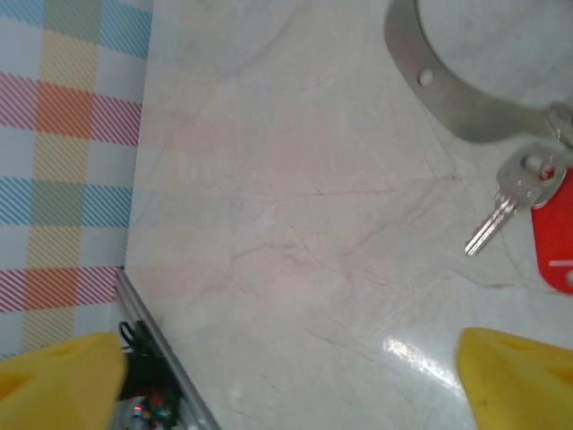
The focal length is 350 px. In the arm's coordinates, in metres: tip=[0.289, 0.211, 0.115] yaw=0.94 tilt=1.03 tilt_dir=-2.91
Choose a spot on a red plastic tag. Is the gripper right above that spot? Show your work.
Red plastic tag: at (551, 219)
Going straight down, the gripper lands at: (478, 310)
Gap right in the image ≈ 0.033 m
Gap up in the image ≈ 0.038 m
Image right, in the arm's axes = (cos(yaw), sin(yaw)) = (cos(0.94), sin(0.94)) = (0.590, 0.808)
Image up, in the arm's axes = (-sin(yaw), cos(yaw)) = (-0.808, 0.590)
Move = gap right · image right + gap up · image up = 0.033 · (0.590, 0.808) + 0.038 · (-0.808, 0.590) = (-0.011, 0.049) m
Goal = tip + move = (0.289, 0.211) + (-0.011, 0.049) = (0.278, 0.260) m
Distance to move = √((-0.011)² + 0.049²) = 0.050 m
Lined up (within 0.02 m)? 0.050 ≥ 0.02, so no
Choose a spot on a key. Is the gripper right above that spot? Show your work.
Key: at (532, 175)
Going straight down, the gripper lands at: (478, 310)
Gap right in the image ≈ 0.028 m
Gap up in the image ≈ 0.057 m
Image right, in the arm's axes = (cos(yaw), sin(yaw)) = (cos(0.94), sin(0.94)) = (0.590, 0.808)
Image up, in the arm's axes = (-sin(yaw), cos(yaw)) = (-0.808, 0.590)
Move = gap right · image right + gap up · image up = 0.028 · (0.590, 0.808) + 0.057 · (-0.808, 0.590) = (-0.030, 0.056) m
Goal = tip + move = (0.289, 0.211) + (-0.030, 0.056) = (0.259, 0.267) m
Distance to move = √((-0.030)² + 0.056²) = 0.064 m
Lined up (within 0.02 m)? 0.064 ≥ 0.02, so no
